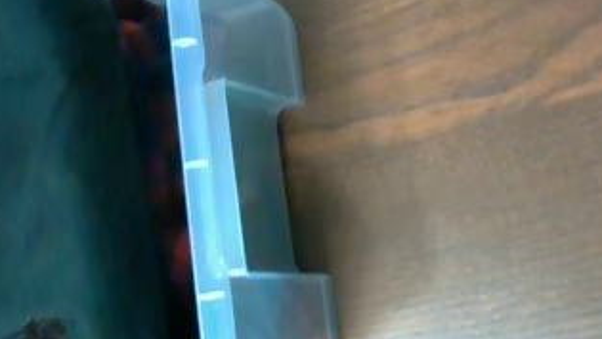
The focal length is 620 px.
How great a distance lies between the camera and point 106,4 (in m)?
0.257

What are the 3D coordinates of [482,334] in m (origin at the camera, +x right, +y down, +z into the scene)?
(0.096, 0.087, 0.321)

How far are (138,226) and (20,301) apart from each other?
5.1 centimetres

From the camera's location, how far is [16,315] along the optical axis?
255 mm

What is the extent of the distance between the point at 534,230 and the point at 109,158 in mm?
207

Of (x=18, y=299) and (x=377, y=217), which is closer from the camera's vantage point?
(x=18, y=299)

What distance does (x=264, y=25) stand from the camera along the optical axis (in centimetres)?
37.2

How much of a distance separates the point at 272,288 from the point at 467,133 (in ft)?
0.438

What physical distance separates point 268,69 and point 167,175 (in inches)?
4.36

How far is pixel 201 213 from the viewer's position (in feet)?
0.804

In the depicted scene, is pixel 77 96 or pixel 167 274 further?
pixel 167 274

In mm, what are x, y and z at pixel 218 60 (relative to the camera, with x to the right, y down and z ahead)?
(-38, -51, 297)

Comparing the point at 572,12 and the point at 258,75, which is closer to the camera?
the point at 572,12

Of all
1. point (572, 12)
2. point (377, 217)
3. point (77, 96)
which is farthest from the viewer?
point (377, 217)

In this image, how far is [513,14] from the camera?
0.324 meters

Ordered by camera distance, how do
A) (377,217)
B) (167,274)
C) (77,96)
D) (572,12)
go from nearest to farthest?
1. (77,96)
2. (167,274)
3. (572,12)
4. (377,217)

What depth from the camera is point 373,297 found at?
0.351 m

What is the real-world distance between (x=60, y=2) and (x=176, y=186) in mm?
87

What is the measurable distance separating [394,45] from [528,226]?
128mm

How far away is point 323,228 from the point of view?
368mm

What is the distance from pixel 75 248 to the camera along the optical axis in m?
0.241

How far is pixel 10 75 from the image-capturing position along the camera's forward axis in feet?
0.785

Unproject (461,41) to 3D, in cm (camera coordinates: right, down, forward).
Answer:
(9.0, -7.2, 33.7)
